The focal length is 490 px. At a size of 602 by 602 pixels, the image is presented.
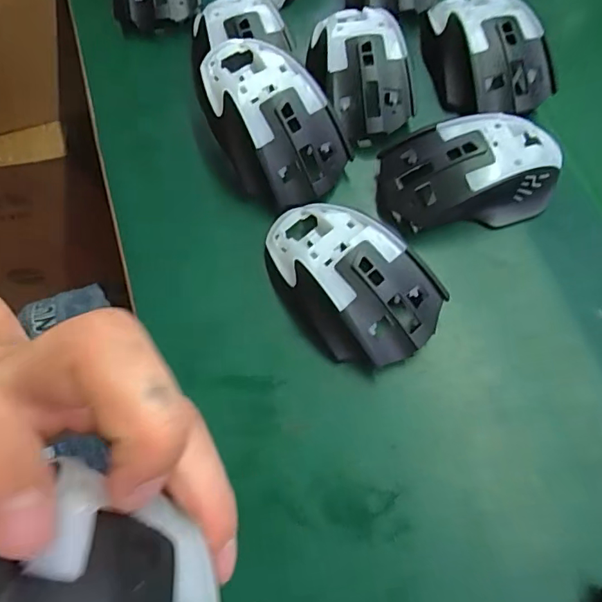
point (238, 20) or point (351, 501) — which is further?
point (238, 20)

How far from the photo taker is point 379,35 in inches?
12.65

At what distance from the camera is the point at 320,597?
24.4cm

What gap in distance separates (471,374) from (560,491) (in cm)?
7.3

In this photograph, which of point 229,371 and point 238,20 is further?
point 238,20

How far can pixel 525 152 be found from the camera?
28.9 cm

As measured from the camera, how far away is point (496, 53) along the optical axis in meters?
0.319

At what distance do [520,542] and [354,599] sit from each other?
0.089 meters

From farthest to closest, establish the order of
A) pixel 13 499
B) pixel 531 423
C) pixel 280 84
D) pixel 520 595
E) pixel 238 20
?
pixel 238 20
pixel 280 84
pixel 531 423
pixel 520 595
pixel 13 499

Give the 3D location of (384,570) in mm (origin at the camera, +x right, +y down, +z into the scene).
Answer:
(43, 137, 248)

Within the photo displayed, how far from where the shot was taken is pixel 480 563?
0.246 m

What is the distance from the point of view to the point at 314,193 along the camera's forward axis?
1.027ft

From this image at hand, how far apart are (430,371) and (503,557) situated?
0.099 meters

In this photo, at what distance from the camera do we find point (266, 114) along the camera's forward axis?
11.61 inches

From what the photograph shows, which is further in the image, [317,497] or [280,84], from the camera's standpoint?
[280,84]

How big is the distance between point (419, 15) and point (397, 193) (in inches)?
5.98

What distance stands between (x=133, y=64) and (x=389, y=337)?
11.87 inches

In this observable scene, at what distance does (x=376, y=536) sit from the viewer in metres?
0.255

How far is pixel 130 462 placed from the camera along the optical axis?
4.85 inches

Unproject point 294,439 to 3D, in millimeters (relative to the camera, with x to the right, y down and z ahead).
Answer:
(-4, 78, 274)

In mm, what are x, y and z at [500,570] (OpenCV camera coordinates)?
(100, 135, 244)

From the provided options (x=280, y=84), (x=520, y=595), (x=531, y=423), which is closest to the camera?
(x=520, y=595)

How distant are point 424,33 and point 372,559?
13.69 inches
